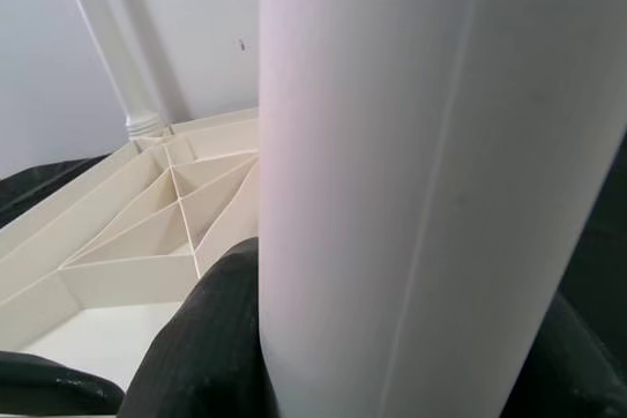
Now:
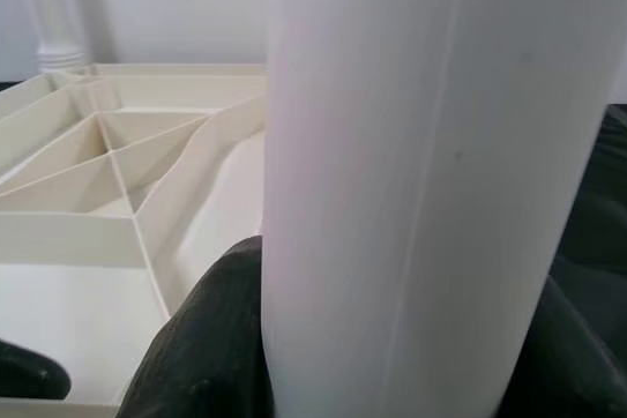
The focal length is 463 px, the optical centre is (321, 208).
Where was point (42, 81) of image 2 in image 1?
[131, 147]
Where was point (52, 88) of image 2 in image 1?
[139, 151]
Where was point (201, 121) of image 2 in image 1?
[254, 160]
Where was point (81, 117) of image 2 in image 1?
[161, 172]
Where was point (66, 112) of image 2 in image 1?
[150, 170]
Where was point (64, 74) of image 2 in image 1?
[147, 138]
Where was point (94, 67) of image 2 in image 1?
[171, 128]
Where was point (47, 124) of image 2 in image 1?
[135, 183]
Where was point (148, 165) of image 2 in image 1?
[212, 206]
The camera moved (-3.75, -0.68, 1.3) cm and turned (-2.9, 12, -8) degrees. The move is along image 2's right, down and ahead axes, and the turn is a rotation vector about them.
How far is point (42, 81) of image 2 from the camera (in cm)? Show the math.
Same point in image 1: (131, 147)
Lens distortion: small
Without the rotation = (131, 147) rotated by (2.9, -12, 8) degrees = (17, 78)
Shift in x = 17 − 42 = -25 px
Pixels from centre = 17 − 321 = -304 px
Depth = (focal length × move right − pixels from centre × move ahead) ÷ shift = (463 × (-3.75) − (-304) × 1.3) ÷ (-25) = (-1736.25 − (-395.2)) ÷ (-25) = -1341.05 ÷ (-25) = 53.6 cm
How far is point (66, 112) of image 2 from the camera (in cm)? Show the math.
Same point in image 1: (150, 170)
Lens distortion: small
Without the rotation = (150, 170) rotated by (2.9, -12, 8) degrees = (37, 107)
Shift in x = 37 − 66 = -29 px
Pixels from centre = 37 − 321 = -284 px
Depth = (focal length × move right − pixels from centre × move ahead) ÷ shift = (463 × (-3.75) − (-284) × 1.3) ÷ (-29) = (-1736.25 − (-369.2)) ÷ (-29) = -1367.05 ÷ (-29) = 47.1 cm
